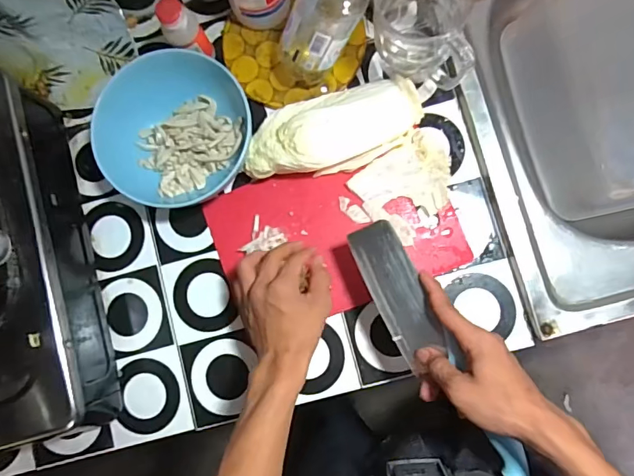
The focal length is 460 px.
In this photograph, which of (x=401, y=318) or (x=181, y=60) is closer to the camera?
(x=401, y=318)

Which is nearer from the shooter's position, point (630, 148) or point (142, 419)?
point (630, 148)

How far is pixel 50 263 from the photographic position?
461mm

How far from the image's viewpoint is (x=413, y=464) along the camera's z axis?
420mm

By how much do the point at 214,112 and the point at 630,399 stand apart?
128.8cm

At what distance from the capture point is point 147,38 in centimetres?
58.4

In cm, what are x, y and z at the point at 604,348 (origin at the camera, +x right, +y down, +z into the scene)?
(76.5, 29.5, 123.4)

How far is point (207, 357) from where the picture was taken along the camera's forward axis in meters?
0.552

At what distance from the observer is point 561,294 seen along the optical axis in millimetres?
513

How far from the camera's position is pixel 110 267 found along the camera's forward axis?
56.1 cm

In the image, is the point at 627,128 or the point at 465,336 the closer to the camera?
the point at 465,336

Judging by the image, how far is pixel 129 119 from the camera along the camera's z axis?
0.533 metres

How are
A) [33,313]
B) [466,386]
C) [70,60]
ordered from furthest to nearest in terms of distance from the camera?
1. [70,60]
2. [33,313]
3. [466,386]

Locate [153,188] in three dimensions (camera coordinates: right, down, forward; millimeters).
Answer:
(-191, -58, 542)

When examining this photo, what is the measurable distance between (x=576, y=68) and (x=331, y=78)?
0.888 feet

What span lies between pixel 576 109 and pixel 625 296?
20.9 centimetres

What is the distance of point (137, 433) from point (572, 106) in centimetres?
61.9

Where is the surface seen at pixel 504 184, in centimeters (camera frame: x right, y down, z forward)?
(21.2, -6.1, 52.4)

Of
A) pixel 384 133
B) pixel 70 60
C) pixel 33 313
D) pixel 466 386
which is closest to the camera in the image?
pixel 466 386

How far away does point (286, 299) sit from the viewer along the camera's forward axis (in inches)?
16.65

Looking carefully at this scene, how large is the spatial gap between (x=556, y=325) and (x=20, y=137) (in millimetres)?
596

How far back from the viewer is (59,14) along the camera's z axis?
54.3cm

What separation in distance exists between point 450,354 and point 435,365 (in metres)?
0.023
